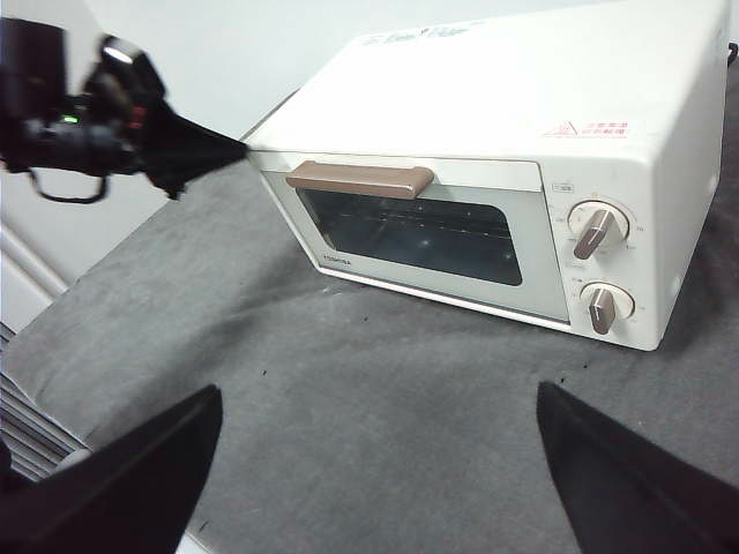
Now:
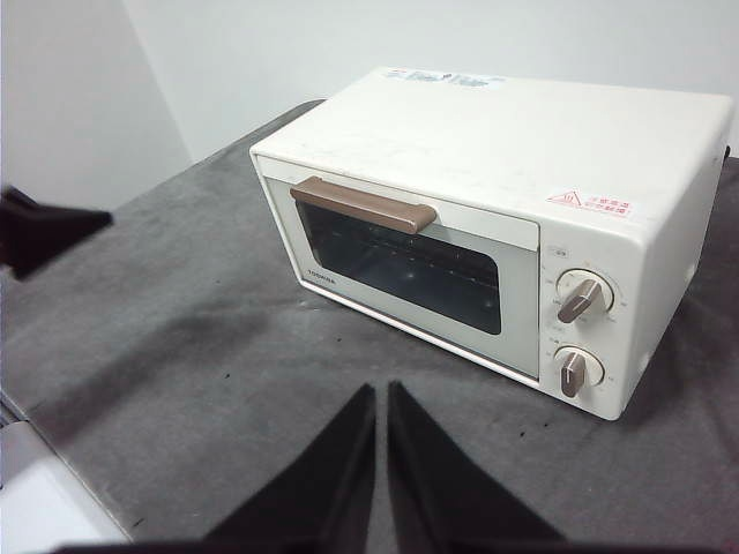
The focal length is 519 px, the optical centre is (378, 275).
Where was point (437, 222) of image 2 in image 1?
[435, 182]
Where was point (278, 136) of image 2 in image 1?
[267, 128]
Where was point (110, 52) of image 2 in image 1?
hidden
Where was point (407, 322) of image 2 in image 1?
[429, 290]
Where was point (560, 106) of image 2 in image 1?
[544, 37]
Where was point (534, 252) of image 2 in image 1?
[538, 192]
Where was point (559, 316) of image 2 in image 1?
[576, 254]
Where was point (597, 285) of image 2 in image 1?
[609, 214]
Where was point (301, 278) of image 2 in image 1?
[319, 265]
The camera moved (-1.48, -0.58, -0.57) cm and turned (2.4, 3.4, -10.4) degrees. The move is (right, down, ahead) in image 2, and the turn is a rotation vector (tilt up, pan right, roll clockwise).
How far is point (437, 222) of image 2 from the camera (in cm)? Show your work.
Match in image 1: (435, 182)
Lens distortion: small
Without the rotation = (435, 182) rotated by (-2.4, -3.4, 10.4) degrees = (418, 214)
Disparity in x = 418 - 437 = -19 px
Pixels from centre = 418 - 378 = 40 px
Depth = (focal length × move right - pixels from centre × move ahead) / disparity = (519 × (-1.48) - 40 × (-0.57)) / (-19) = (-768.12 - (-22.8)) / (-19) = -745.32 / (-19) = 39.2 cm
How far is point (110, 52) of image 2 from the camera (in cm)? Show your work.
Match in image 1: hidden, so can't triangulate
Depth by eye ≈ 136.1 cm
